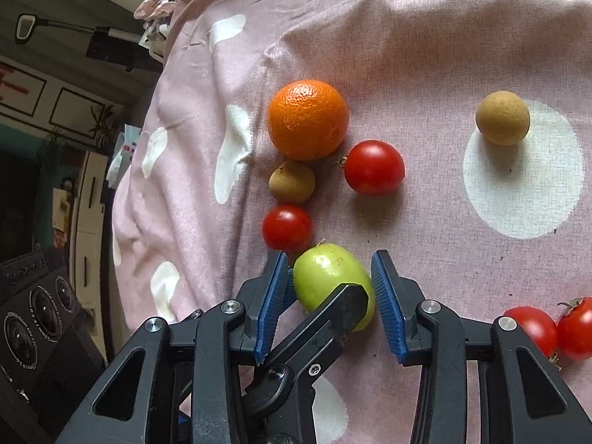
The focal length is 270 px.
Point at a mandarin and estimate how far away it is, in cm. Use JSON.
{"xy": [307, 114], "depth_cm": 13.0}
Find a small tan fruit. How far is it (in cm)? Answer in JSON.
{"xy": [503, 118], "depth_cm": 9.7}
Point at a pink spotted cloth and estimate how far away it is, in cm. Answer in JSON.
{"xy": [424, 4], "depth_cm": 11.4}
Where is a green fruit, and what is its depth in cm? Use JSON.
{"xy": [326, 266], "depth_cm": 11.4}
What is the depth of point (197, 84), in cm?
26.9
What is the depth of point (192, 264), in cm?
16.9
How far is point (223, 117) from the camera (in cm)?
21.6
